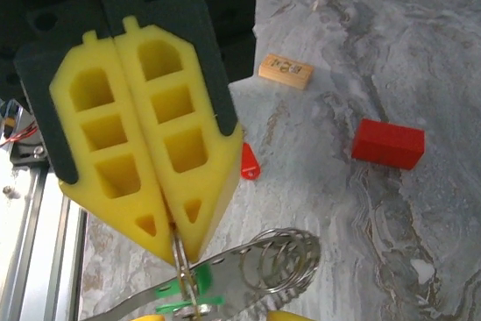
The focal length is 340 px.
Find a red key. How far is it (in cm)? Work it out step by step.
Pixel: (248, 163)
Edges: (251, 147), (251, 180)
Size in the image = 180 - 147 = 33 px
Actual size ≈ 3.5 cm
Distance from the camera = focal length × actual size / size in the image = 340 × 3.5 / 33 = 36.1 cm
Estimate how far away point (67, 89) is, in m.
0.088
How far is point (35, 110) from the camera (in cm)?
8.8
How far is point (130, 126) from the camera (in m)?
0.089
